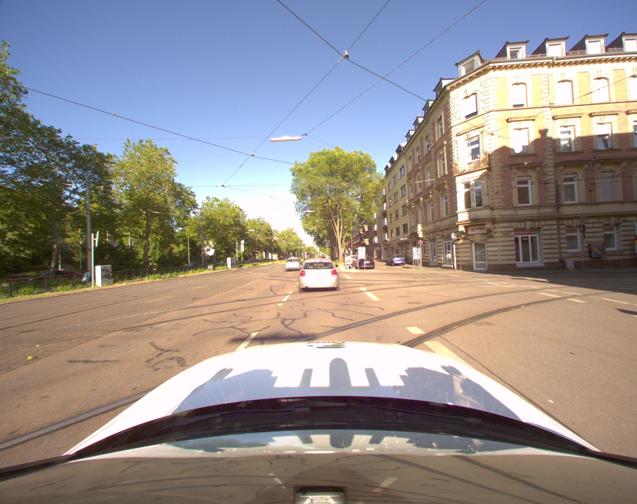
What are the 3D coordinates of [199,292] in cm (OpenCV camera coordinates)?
(-552, 187, 1067)

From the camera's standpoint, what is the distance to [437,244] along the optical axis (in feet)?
78.9

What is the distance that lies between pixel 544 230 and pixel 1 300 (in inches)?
1247

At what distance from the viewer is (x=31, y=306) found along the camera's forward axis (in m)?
9.07

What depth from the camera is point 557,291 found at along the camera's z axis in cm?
856

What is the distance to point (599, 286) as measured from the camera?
30.7ft

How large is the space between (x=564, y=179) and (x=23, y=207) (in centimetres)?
4828

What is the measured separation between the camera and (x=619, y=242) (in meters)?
17.8

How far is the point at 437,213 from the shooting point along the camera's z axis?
78.6 feet

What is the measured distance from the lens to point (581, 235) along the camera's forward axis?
16.1 meters

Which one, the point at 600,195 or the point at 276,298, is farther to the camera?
the point at 600,195

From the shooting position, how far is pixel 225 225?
58.3 meters

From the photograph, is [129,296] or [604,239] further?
[604,239]

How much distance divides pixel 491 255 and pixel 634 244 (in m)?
9.78

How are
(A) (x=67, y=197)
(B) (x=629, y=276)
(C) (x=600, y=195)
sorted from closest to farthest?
(B) (x=629, y=276)
(C) (x=600, y=195)
(A) (x=67, y=197)

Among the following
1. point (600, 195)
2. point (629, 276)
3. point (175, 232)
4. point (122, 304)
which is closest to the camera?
point (122, 304)

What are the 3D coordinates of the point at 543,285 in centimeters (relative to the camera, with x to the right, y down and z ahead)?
(931, 146, 1004)

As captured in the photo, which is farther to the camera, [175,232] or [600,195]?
[175,232]

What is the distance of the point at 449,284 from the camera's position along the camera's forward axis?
11.2 meters

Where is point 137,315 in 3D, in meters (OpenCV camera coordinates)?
(-5.23, 1.80, 6.72)

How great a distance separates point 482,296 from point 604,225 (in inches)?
749

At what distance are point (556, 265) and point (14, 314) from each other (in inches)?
1135

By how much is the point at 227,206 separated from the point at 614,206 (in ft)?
192
